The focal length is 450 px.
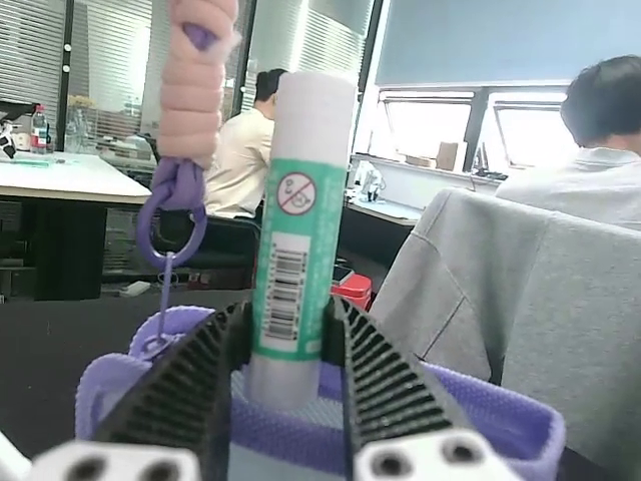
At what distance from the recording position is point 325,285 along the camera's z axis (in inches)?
4.98

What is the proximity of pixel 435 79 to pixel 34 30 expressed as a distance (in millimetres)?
2421

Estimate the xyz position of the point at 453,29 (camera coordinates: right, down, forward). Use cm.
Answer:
(89.1, -131.6, 290.0)

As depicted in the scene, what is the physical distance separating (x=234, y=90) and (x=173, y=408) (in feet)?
10.62

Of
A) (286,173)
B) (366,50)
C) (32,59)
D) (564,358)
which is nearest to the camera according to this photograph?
(286,173)

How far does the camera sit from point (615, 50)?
2161mm

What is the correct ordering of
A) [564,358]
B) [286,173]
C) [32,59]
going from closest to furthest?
[286,173]
[564,358]
[32,59]

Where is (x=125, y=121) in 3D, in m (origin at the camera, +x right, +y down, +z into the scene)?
(-1.172, -0.711, 2.833)

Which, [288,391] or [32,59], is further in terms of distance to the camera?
[32,59]

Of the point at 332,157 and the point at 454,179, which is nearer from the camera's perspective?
the point at 332,157

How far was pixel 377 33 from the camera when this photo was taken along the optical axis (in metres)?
3.43

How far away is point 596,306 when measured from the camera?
538 mm

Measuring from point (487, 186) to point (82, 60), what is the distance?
2.47m

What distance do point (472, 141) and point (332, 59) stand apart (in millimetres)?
1256

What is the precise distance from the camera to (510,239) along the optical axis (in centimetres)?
63.2

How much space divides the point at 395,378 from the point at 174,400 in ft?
0.15

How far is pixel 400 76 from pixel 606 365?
10.019ft

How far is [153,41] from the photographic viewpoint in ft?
9.19

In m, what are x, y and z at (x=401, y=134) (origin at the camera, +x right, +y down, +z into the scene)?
(0.630, -0.726, 3.255)

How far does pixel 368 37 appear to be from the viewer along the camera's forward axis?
3478 mm

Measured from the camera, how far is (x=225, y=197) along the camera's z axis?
2127mm

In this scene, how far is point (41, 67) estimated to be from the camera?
8.407ft

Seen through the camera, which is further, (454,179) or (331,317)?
(454,179)
